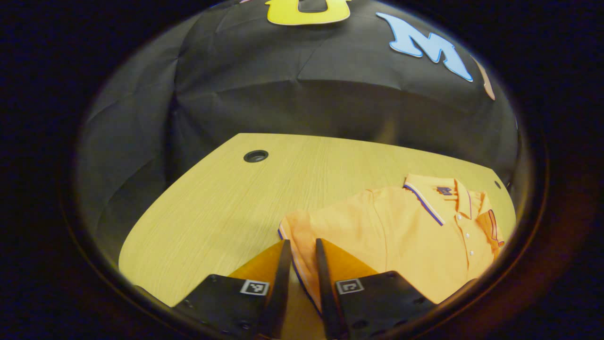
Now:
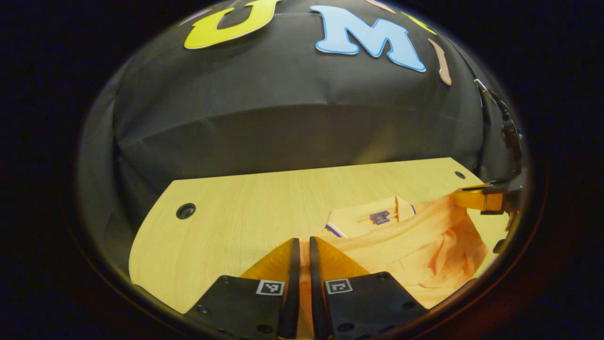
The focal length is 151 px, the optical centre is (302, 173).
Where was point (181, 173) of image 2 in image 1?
[251, 127]
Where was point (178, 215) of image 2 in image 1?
[246, 159]
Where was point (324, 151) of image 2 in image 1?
[394, 130]
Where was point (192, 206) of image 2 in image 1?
[264, 153]
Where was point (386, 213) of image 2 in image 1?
[448, 189]
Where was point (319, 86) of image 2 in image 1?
[396, 74]
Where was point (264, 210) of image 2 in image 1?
[345, 165]
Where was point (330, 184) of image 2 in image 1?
[399, 157]
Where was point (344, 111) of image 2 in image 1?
[414, 99]
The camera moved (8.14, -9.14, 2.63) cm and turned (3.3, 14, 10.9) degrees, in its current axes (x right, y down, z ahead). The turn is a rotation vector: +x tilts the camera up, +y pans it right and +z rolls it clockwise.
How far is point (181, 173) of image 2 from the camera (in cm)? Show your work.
In image 1: (251, 127)
Lens distortion: too large to triangulate
Depth by eye ~ 36.6 cm
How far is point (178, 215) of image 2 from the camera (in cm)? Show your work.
In image 1: (246, 159)
Lens distortion: too large to triangulate
Depth by eye ~ 24.1 cm
